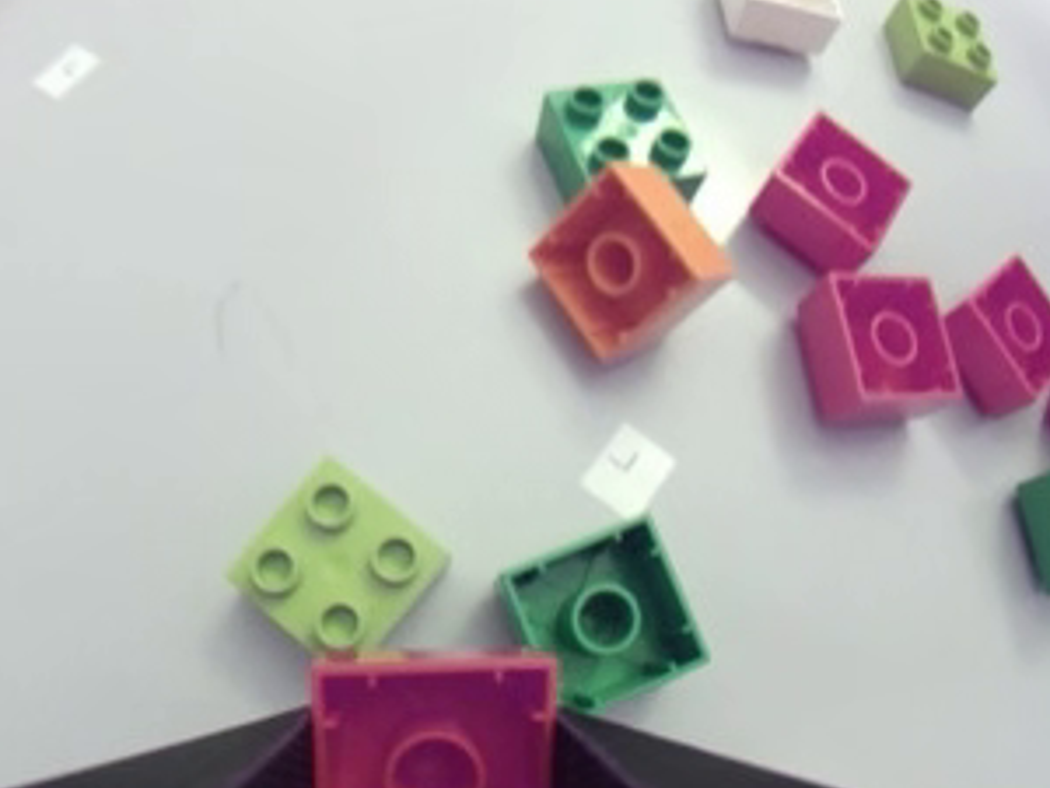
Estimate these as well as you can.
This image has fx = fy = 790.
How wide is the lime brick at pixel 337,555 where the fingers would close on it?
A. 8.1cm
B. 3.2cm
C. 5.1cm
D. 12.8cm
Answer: B
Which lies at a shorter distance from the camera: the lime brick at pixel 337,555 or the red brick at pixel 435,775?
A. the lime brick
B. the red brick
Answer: B
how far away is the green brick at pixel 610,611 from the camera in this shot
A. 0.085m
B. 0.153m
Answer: B
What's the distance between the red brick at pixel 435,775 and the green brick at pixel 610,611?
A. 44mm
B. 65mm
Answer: B
